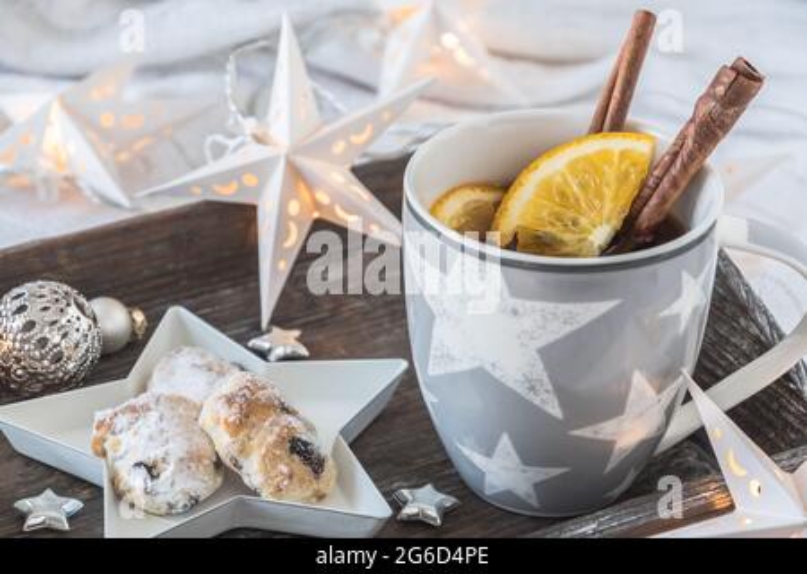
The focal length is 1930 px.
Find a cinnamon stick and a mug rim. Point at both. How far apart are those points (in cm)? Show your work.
Cinnamon stick: pixel (691, 149), depth ≈ 55.6 cm
Mug rim: pixel (555, 260), depth ≈ 53.3 cm
Gap in the image plane ≈ 5.2 cm
Depth gap = 55.6 − 53.3 = 2.3 cm
Total distance = √(gap in the image plane² + depth gap²) = √(5.2² + 2.3²) = 5.7 cm
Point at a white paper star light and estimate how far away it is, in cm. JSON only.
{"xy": [296, 171], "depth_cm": 69.6}
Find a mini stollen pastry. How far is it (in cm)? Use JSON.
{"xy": [266, 440], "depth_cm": 58.4}
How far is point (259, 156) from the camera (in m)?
0.686
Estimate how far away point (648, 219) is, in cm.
56.7
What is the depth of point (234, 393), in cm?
59.8
